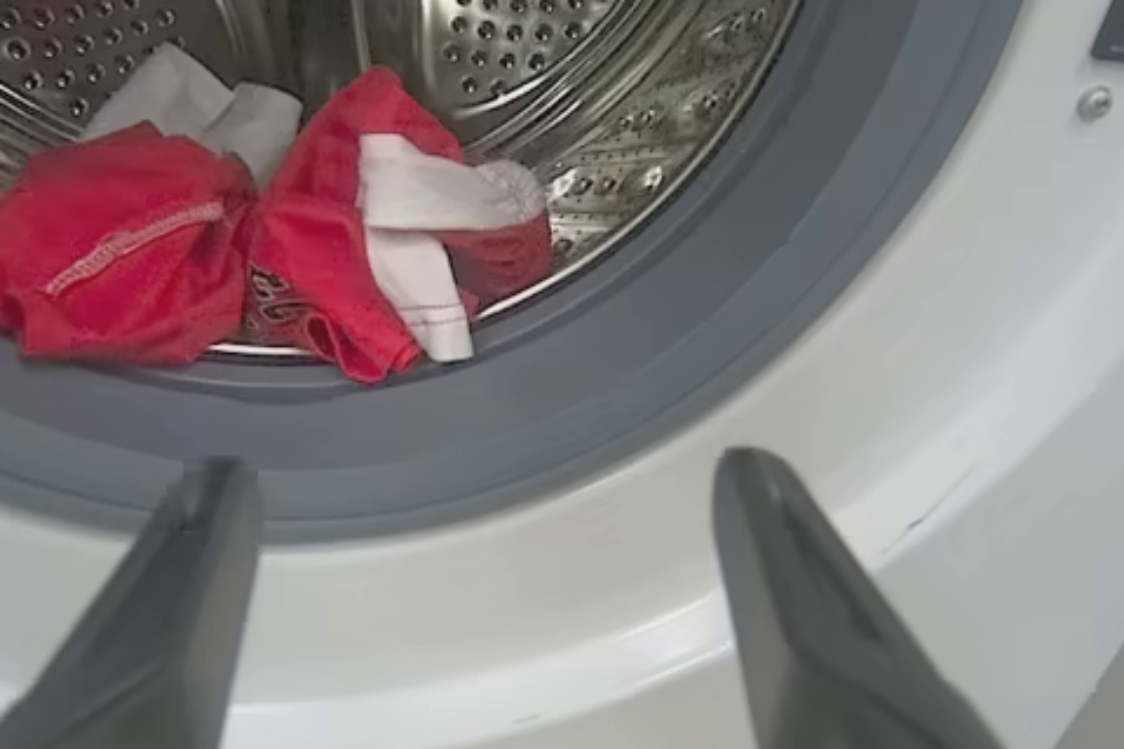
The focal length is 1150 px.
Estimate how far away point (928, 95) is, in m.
0.28
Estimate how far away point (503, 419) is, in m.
0.33
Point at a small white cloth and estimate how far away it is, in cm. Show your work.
Position in the image: (425, 191)
Edges: (412, 335), (455, 162)
Size in pixels = sqrt((455 - 412)^2 + (335 - 162)^2) = 178 px
Actual size: about 5.8 cm
Distance = focal length * actual size / size in pixels = 1150 * 5.8 / 178 = 37.5 cm
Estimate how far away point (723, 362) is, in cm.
31.5
